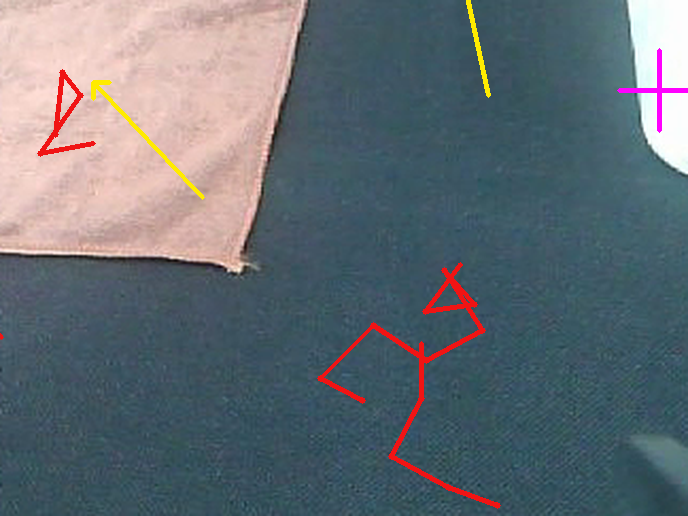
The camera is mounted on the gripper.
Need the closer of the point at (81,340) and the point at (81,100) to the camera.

point at (81,340)

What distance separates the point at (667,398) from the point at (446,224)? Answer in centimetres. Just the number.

12

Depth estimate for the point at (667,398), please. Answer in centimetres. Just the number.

42

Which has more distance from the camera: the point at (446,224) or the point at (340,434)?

point at (446,224)

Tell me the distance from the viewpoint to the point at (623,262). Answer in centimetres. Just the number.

46

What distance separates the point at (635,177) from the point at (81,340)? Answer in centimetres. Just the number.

25

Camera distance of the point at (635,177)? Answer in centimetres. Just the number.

49

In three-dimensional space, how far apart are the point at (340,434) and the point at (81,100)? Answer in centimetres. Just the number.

22

